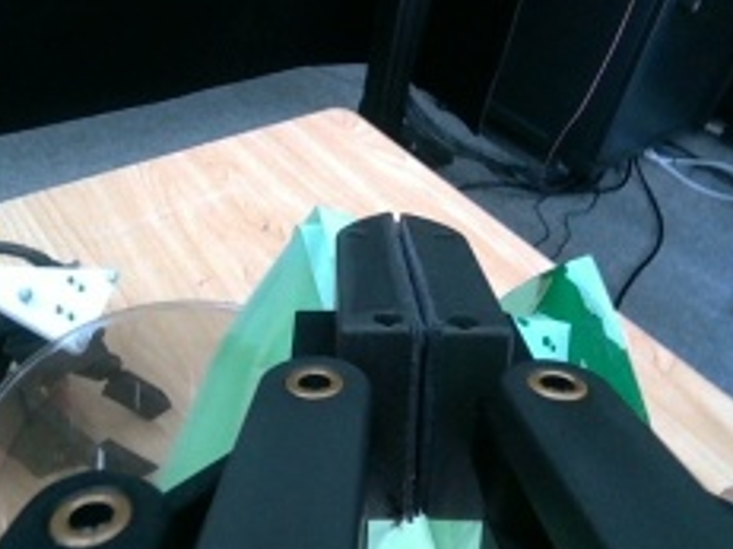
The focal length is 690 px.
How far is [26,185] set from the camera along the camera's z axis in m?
1.370

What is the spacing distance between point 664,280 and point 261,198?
1284 millimetres

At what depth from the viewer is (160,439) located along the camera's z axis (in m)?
0.345

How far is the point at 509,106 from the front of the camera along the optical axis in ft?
5.878

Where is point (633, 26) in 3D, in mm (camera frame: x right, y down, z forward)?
(577, -539, 1508)

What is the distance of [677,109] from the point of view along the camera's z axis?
6.334 feet

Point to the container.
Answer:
[52, 436]

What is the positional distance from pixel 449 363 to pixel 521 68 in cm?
175.4

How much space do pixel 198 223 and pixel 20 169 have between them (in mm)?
998

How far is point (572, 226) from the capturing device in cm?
174.8

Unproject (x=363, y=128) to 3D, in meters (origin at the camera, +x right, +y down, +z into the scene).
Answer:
(-0.005, -0.163, 0.765)

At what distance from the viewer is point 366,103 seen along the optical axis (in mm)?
1728

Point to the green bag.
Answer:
[274, 325]

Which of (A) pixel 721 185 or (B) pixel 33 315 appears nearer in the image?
(B) pixel 33 315

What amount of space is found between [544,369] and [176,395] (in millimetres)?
293

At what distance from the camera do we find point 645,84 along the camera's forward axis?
1658 millimetres

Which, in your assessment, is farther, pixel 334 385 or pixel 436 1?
pixel 436 1

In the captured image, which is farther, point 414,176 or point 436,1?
point 436,1

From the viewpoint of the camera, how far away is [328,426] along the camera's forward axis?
0.066 metres
